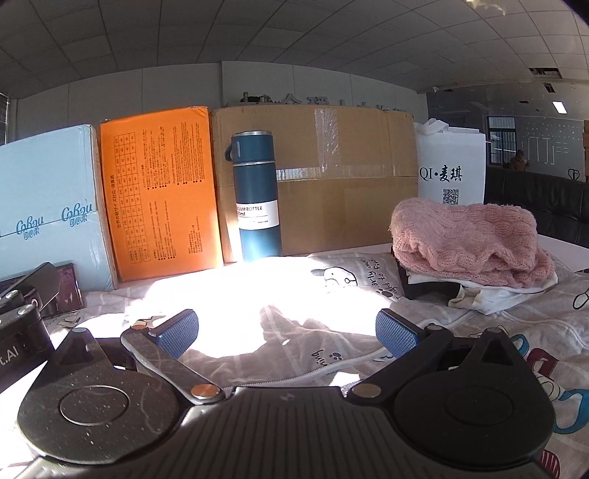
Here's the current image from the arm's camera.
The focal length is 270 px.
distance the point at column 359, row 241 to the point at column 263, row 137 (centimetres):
28
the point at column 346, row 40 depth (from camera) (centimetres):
278
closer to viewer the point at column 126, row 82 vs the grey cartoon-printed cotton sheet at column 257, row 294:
grey cartoon-printed cotton sheet at column 257, row 294
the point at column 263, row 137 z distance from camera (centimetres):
36
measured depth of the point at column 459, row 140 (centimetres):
51
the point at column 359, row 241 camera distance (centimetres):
52
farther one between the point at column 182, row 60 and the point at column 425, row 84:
point at column 425, row 84
